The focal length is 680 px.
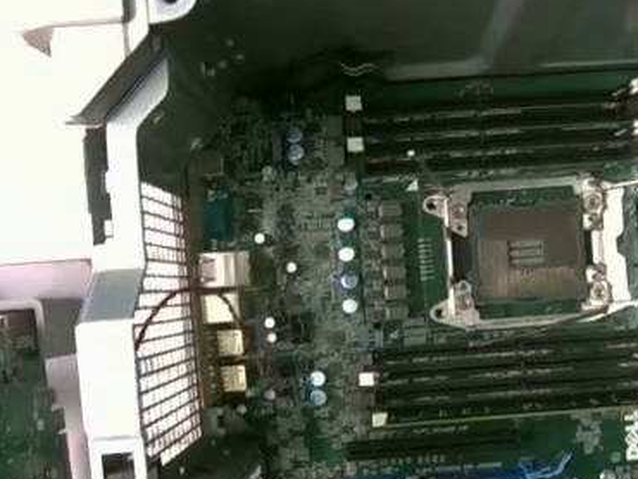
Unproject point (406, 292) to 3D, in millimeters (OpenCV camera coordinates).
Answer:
(44, 26, 339)

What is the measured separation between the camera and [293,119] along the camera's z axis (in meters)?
0.36

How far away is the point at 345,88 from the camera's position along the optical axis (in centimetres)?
34.5

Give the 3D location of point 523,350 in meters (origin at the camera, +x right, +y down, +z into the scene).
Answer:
(0.104, 0.056, 0.333)

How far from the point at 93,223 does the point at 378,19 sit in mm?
140

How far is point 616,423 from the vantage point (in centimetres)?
32.6

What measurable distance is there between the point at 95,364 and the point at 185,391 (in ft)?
0.31

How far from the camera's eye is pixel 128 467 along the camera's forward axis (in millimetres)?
205

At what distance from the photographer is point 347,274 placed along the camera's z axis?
1.119 ft

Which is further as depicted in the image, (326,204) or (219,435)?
(326,204)

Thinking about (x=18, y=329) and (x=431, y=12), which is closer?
(x=431, y=12)

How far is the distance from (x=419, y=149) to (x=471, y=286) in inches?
2.94

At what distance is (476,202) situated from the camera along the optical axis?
0.34 metres

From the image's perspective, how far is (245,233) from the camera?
0.35 m

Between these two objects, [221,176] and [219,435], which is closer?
[219,435]

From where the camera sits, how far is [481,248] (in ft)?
1.11

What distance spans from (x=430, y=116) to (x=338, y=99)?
0.154 ft
